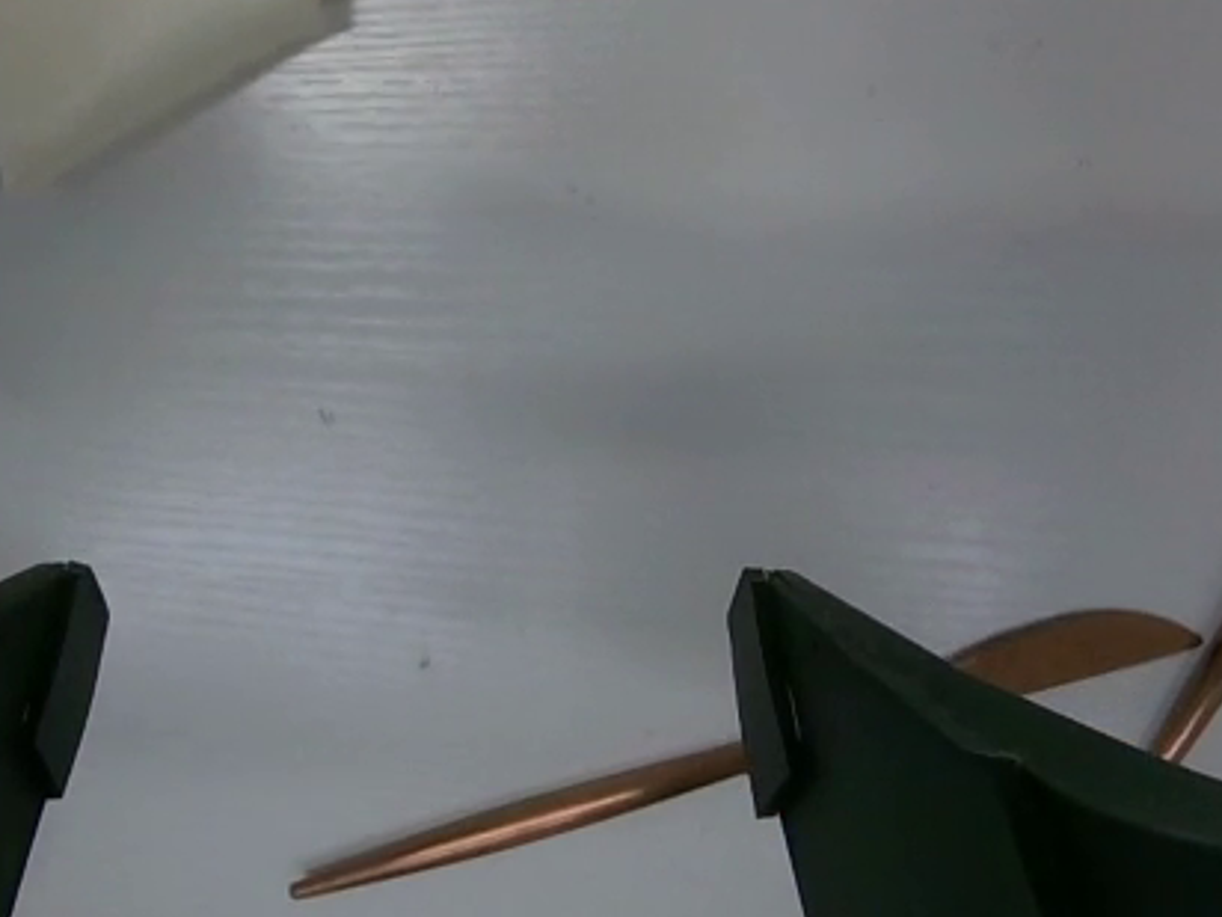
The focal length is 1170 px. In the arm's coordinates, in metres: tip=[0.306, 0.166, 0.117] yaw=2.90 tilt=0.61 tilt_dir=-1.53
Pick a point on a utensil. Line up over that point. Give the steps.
Utensil: pixel (1066, 648)
Going straight down, the gripper lands at: (524, 403)
Gap right in the picture ≈ 0.114 m
Gap up in the picture ≈ -0.048 m
Picture right, in the arm's axes = (cos(yaw), sin(yaw)) = (cos(2.90), sin(2.90)) = (-0.971, 0.239)
Picture up, in the arm's axes = (-sin(yaw), cos(yaw)) = (-0.239, -0.971)
Move = gap right × picture right + gap up × picture up = 0.114 × (-0.971, 0.239) + (-0.048) × (-0.239, -0.971) = (-0.099, 0.074) m
New position = tip + move = (0.306, 0.166) + (-0.099, 0.074) = (0.207, 0.240) m
Length of the move = √((-0.099)² + 0.074²) = 0.124 m
Lined up before moving (within 0.02 m)? 0.124 ≥ 0.02, so no
